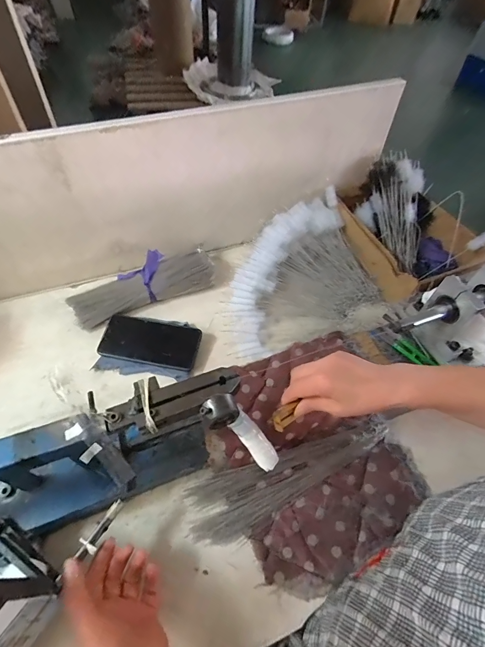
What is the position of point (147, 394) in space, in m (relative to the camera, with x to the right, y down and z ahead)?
(-0.101, 0.075, 0.359)

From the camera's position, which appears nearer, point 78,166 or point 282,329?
point 78,166

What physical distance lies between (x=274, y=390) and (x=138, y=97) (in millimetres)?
2690

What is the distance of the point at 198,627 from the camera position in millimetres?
379

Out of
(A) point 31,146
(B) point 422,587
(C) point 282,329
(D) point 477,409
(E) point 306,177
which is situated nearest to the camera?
(B) point 422,587

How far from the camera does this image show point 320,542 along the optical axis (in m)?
0.419

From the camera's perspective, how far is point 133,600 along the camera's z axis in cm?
35.4

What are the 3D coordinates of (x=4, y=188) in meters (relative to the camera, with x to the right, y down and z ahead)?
(-0.338, -0.191, 0.481)

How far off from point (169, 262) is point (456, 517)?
0.537 meters

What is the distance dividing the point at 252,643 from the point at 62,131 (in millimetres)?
682

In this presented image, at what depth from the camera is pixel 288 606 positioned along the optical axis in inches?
15.34

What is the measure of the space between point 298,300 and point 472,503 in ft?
1.338

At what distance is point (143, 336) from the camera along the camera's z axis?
569mm

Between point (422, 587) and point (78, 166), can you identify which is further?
point (78, 166)

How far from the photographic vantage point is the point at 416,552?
0.899 ft

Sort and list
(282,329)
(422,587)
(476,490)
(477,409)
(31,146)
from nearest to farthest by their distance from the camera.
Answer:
1. (422,587)
2. (476,490)
3. (477,409)
4. (31,146)
5. (282,329)

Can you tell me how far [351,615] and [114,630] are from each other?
20.4 centimetres

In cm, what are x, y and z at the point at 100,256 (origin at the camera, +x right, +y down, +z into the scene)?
(-26.9, -12.6, 64.0)

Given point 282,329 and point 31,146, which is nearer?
point 31,146

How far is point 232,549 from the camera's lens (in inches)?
16.40

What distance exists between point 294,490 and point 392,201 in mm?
572

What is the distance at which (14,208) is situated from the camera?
20.01 inches

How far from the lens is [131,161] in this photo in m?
0.531
